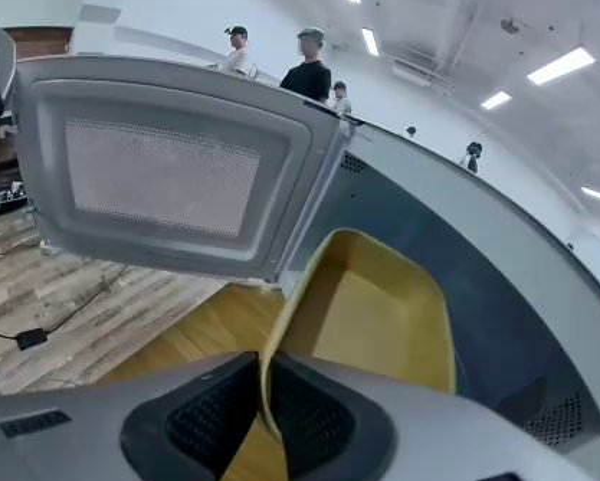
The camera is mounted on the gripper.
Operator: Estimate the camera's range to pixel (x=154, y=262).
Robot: Maybe 24.6 cm.
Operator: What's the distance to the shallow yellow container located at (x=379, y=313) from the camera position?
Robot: Roughly 18.0 cm.
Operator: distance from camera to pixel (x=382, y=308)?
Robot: Its depth is about 18.4 cm.
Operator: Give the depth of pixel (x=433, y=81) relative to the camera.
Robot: Around 402.1 cm.
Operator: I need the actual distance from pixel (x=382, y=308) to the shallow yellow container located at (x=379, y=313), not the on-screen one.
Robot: Estimated: 0.6 cm.
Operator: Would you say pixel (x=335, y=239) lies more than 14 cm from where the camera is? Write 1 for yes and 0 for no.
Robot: 1
